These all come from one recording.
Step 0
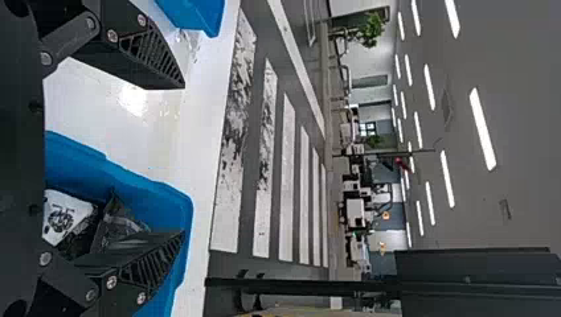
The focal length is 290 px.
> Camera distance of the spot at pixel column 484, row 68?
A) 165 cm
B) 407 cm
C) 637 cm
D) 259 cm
B
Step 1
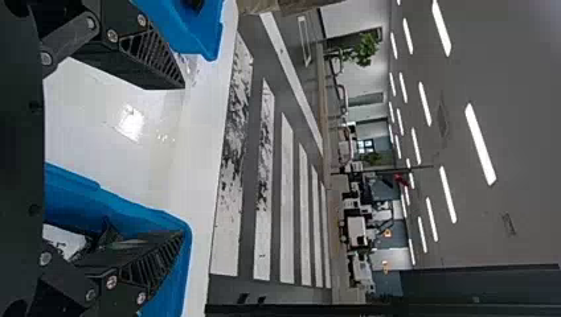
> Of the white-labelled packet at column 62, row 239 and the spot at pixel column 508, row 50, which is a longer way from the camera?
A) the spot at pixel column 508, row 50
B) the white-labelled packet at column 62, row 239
A
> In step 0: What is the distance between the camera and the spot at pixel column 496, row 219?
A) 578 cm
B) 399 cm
B
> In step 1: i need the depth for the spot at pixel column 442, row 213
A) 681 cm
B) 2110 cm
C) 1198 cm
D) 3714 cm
A
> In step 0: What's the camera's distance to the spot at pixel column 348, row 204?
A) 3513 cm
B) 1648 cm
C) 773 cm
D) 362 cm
C
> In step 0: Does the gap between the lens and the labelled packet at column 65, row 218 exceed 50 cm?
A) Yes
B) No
B
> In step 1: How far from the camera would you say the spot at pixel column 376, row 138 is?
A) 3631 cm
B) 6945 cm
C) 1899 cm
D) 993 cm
D
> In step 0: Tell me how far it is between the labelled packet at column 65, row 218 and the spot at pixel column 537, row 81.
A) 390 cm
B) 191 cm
A
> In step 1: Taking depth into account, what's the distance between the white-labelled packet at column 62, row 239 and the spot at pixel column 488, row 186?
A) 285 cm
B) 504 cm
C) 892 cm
B
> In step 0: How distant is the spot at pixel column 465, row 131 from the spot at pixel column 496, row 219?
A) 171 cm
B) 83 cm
A
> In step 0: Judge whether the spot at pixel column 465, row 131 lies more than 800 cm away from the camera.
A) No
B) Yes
A
